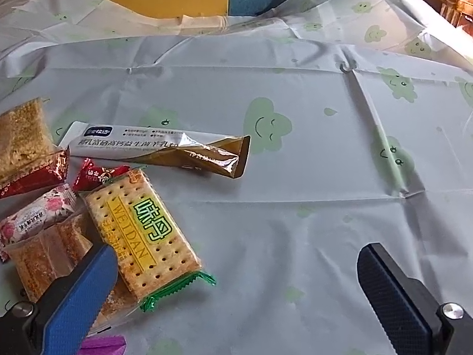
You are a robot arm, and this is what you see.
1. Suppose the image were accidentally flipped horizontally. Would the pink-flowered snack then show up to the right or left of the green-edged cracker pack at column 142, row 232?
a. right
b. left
a.
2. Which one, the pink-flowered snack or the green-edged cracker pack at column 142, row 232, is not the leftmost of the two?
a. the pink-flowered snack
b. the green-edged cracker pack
b.
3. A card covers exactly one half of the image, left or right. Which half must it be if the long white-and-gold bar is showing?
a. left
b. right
b.
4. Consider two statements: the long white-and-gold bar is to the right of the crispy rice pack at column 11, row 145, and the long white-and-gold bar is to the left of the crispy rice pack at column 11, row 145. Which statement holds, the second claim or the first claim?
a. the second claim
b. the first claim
b.
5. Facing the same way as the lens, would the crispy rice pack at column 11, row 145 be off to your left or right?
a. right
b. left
b.
